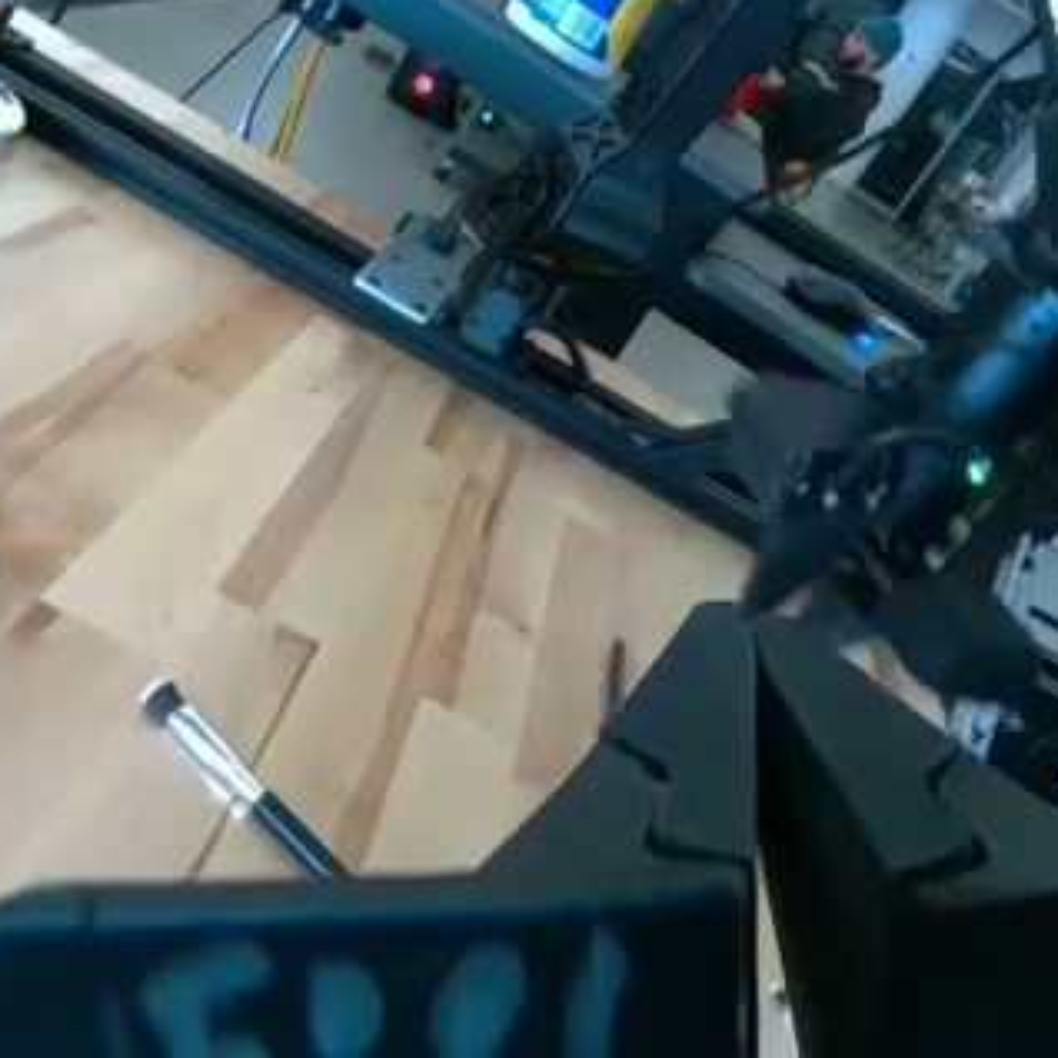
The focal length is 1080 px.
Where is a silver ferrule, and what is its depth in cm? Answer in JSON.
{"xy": [221, 770], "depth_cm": 33.6}
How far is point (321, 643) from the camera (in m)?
0.41
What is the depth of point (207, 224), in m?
0.62
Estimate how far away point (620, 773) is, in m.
0.07
